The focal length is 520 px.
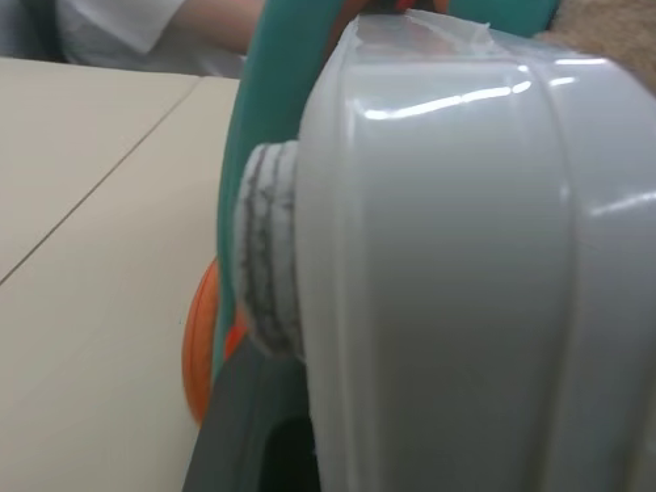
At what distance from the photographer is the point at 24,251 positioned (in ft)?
1.180

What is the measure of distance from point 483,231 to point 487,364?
0.047 feet

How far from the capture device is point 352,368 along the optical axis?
0.184 feet

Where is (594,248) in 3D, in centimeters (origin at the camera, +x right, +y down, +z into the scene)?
(2.8, 0.0, 5.4)

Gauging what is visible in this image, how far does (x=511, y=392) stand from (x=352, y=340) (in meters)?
0.018

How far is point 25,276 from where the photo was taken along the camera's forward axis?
0.342m

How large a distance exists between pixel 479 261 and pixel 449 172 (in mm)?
10

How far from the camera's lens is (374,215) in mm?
55

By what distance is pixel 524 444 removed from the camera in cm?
5.8

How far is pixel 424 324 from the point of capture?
54mm

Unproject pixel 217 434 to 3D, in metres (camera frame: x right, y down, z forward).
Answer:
(-0.013, 0.023, 0.064)

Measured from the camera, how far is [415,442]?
0.058 m

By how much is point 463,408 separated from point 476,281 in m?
0.014

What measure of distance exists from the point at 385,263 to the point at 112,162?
1.544 feet

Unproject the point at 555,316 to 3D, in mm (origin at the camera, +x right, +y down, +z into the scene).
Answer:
(24, 8, 54)

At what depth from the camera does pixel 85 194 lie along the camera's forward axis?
1.394ft

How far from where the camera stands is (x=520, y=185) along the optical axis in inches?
2.18
